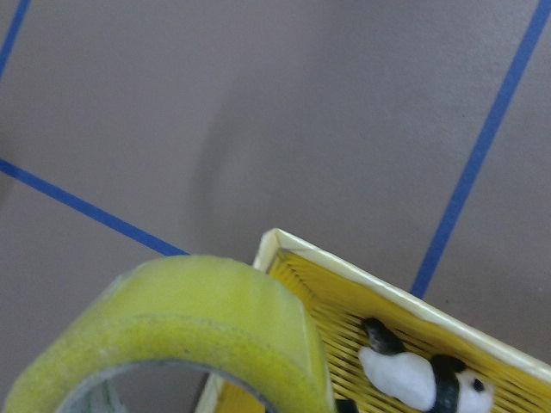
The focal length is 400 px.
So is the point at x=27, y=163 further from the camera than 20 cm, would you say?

yes

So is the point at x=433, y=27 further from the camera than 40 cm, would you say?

no

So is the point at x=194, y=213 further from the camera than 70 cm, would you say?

no

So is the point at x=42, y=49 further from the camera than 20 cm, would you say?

yes

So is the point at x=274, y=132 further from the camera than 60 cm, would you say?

no

